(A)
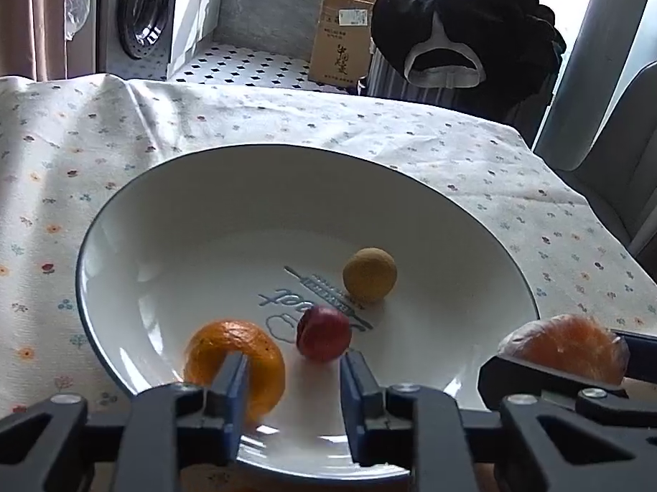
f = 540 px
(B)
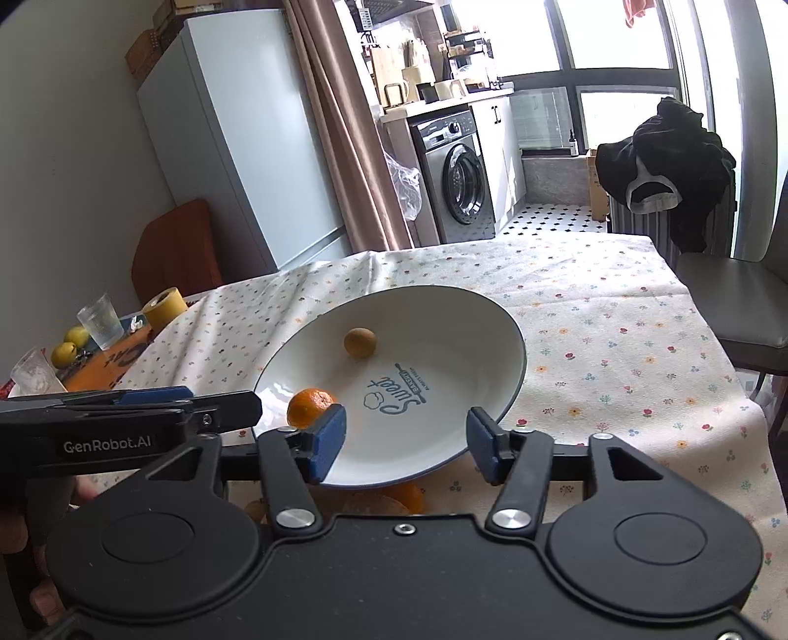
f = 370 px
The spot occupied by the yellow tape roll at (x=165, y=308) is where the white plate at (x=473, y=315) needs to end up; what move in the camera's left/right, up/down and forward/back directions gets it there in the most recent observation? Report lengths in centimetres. left: 46.4 cm, up: 2.1 cm, forward: 23.6 cm
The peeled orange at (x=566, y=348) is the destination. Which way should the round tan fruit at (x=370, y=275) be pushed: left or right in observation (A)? right
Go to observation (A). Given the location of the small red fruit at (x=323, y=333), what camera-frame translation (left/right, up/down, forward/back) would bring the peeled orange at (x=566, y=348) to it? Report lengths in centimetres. left: 8.5 cm, up: 0.0 cm, forward: 4.8 cm
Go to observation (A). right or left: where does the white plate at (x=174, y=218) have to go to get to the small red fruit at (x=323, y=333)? right
